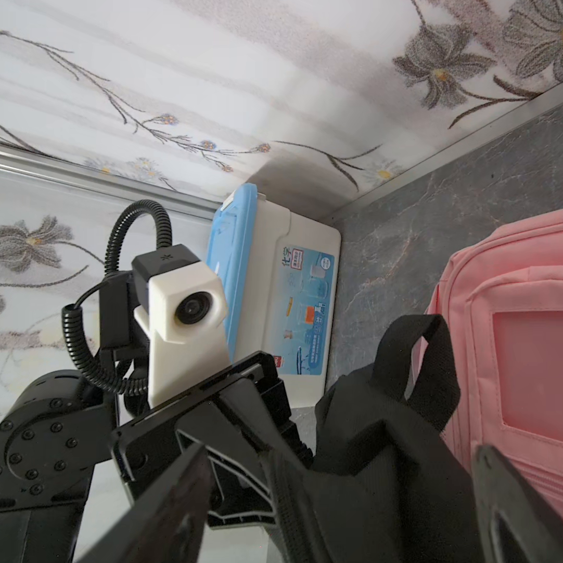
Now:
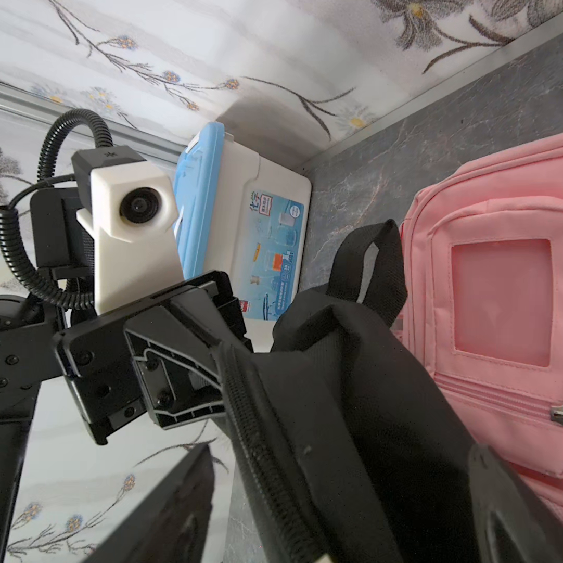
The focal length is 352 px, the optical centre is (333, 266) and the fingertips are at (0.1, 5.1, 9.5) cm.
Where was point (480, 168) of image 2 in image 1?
[517, 233]
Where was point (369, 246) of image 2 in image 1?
[417, 340]
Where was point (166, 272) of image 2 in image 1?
[214, 361]
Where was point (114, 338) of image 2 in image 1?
[166, 438]
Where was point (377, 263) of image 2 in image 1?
[426, 358]
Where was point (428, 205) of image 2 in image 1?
[464, 269]
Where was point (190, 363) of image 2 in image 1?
[239, 471]
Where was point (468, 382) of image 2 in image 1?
[520, 463]
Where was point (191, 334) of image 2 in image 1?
[240, 436]
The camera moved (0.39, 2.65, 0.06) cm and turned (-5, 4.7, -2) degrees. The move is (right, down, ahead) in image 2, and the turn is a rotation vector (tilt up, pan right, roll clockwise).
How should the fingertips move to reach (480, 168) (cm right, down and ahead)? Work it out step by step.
Same point in image 1: (517, 233)
Lens distortion: small, but non-square pixels can throw off triangulation
Depth by eye ~ 25.4 cm
Right of the camera ~ 10.6 cm
Down from the camera ~ -6.6 cm
From the fingertips = (right, down, depth) - fingertips = (10.6, -6.6, 25.4) - (0.1, 5.1, 9.5) = (10.5, -11.7, 15.9) cm
Between the fingers? no
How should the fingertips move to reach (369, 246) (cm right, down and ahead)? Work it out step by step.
Same point in image 1: (417, 340)
Lens distortion: small, but non-square pixels can throw off triangulation
Depth by eye ~ 17.8 cm
Right of the camera = (x - centre x) * depth / focal length = (369 - 333) * 17.8 / 352 = 1.8 cm
Down from the camera = (y - centre y) * depth / focal length = (246 - 266) * 17.8 / 352 = -1.0 cm
From the fingertips = (right, down, depth) - fingertips = (1.8, -1.0, 17.8) - (0.1, 5.1, 9.5) = (1.7, -6.1, 8.3) cm
Between the fingers? no
